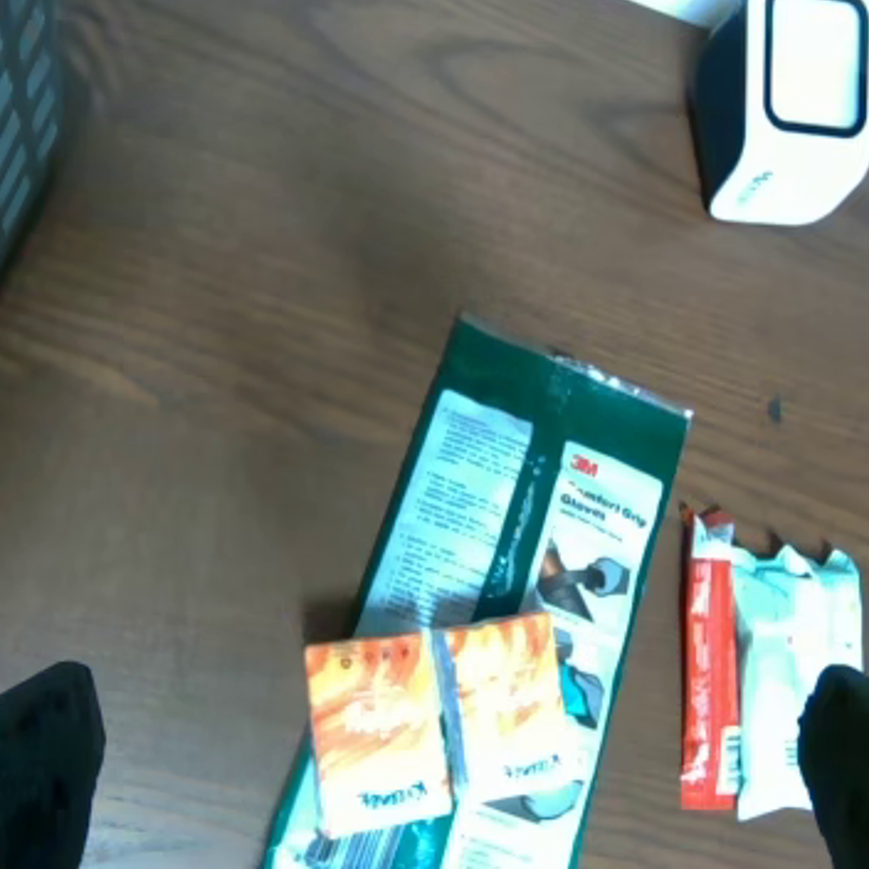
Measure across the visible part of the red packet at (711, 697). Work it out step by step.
Real size ≈ 14.8 cm
Edges: (711, 512), (711, 808)
Size in pixels = 808 − 512 = 296 px
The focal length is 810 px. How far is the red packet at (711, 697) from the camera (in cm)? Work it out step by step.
Distance = focal length × real size / size in pixels = 810 × 14.8 / 296 = 40.5 cm
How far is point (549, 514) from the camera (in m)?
0.409
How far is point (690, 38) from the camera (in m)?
0.543
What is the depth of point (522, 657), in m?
0.352
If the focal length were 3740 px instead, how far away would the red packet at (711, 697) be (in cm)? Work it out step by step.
Distance = focal length × real size / size in pixels = 3740 × 14.8 / 296 = 187.0 cm
